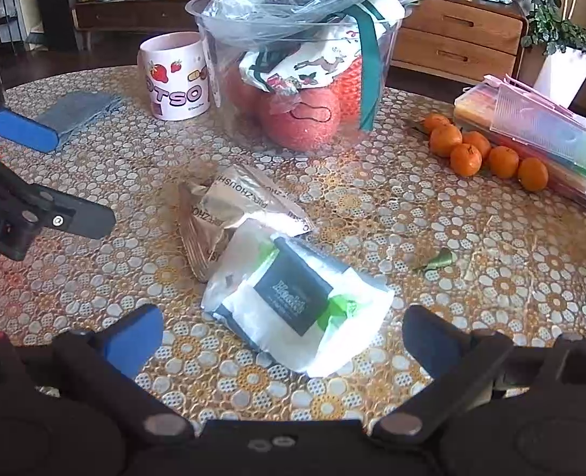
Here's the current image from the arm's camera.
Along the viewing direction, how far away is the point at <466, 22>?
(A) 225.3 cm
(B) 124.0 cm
B
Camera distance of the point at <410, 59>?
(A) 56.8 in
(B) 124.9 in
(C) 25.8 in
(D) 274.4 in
A
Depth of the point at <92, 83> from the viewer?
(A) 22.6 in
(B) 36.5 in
A
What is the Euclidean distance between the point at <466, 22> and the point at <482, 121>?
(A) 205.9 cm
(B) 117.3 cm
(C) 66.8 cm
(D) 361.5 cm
B
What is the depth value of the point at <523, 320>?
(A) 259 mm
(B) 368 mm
A
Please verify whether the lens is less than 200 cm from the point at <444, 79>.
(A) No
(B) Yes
B
